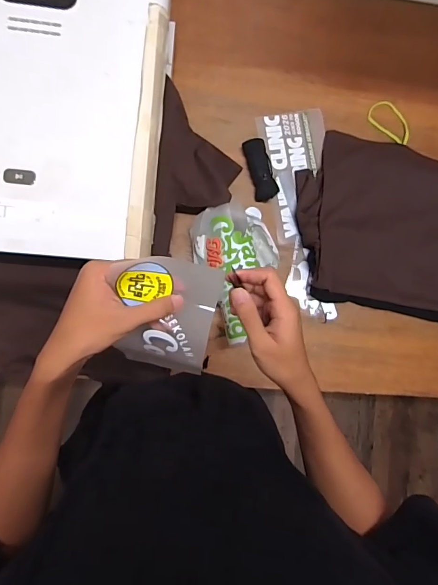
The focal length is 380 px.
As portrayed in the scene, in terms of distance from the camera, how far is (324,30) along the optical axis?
0.864 m

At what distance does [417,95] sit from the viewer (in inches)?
34.40

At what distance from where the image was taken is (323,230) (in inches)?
30.24

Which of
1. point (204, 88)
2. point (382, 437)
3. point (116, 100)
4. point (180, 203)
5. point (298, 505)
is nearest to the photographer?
point (298, 505)

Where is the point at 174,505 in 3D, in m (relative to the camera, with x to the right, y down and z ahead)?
(-0.053, 0.256, 0.448)

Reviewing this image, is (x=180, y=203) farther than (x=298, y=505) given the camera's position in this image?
Yes

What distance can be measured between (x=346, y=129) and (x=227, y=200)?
0.333 meters

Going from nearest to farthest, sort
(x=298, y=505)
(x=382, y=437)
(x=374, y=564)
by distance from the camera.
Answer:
(x=374, y=564) < (x=298, y=505) < (x=382, y=437)

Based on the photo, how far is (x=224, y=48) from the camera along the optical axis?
0.829 m

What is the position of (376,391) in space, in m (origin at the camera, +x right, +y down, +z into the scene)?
(0.340, 0.212, 0.799)

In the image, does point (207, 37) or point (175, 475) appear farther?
point (207, 37)

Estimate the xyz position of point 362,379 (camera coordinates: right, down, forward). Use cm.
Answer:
(31.2, 18.9, 80.6)

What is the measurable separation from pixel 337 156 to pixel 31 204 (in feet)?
2.014

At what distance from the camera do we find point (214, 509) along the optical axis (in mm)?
448

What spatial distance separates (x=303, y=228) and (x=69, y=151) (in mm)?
461

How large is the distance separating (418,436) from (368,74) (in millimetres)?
1484

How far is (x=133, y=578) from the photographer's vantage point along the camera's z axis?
408 mm

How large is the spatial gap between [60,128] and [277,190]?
16.74 inches

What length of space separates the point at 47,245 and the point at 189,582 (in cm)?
50.8

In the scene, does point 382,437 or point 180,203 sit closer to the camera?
point 180,203

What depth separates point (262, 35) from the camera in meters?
0.846

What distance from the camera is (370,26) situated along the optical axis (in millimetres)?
886

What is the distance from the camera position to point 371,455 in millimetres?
1615
